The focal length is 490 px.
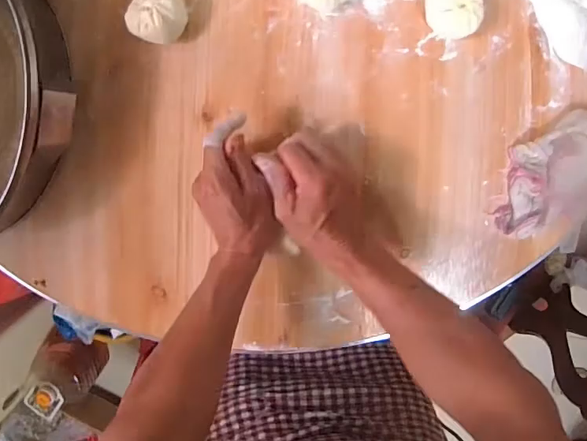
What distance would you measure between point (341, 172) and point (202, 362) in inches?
8.67

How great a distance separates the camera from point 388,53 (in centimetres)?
51.7

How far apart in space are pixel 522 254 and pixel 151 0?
1.759ft

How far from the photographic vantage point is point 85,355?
44.90 inches

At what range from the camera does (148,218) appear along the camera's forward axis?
548 millimetres

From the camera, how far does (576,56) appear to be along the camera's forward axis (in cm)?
49.4

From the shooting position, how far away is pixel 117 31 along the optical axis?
50.1cm

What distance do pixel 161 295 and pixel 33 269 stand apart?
0.170 metres

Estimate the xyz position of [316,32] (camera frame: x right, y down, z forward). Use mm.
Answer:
(27, -208, 511)

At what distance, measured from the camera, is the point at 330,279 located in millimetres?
571

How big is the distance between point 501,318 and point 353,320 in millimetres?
493

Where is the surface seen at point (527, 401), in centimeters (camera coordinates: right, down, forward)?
(18.6, 15.2, 34.0)

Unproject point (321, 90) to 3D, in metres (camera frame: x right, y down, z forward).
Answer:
(0.032, -0.144, 0.526)

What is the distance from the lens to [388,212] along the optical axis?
557 millimetres

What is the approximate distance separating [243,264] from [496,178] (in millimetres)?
317

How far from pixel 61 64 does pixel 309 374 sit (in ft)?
1.737

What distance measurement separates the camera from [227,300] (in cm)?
45.5

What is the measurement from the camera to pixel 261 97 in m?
0.522
